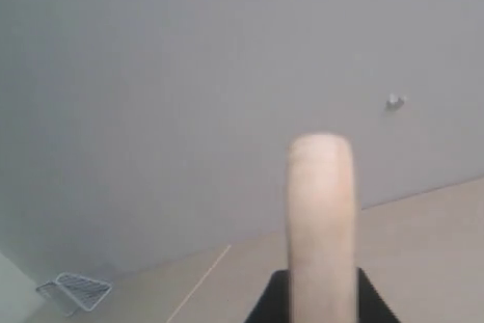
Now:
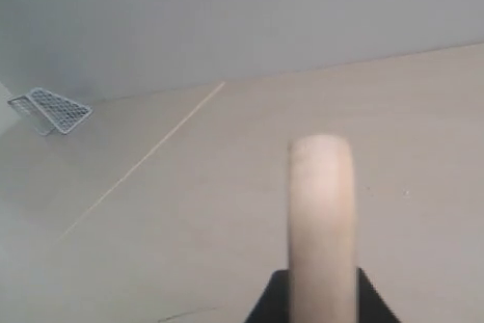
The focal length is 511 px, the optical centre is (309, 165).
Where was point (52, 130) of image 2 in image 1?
[76, 310]
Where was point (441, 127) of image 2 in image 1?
[401, 262]
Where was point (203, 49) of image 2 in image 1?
[210, 220]
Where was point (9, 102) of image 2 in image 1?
[37, 289]
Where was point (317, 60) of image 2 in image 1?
hidden
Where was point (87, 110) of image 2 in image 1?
[108, 286]
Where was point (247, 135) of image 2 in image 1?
[254, 289]
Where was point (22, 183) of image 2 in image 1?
out of view
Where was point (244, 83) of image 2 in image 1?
[248, 244]
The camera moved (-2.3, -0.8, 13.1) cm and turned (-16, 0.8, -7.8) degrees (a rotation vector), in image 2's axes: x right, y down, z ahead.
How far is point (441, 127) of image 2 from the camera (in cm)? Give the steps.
Match in image 1: (401, 262)
Lens distortion: small
Corrected for the turn = (401, 262) rotated by (16, -0.8, 7.8) degrees = (388, 129)
Parallax in x = 388 - 441 = -53 px
Pixels from centre = 388 - 309 = 79 px
Depth = (focal length * move right - pixels from centre * move ahead) / parallax = (511 * (-2.3) - 79 * 13.1) / (-53) = (-1175.3 - 1034.9) / (-53) = -2210.2 / (-53) = 41.7 cm
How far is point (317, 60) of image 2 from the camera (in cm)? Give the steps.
Match in image 1: hidden, so can't triangulate
Depth ≈ 66.6 cm
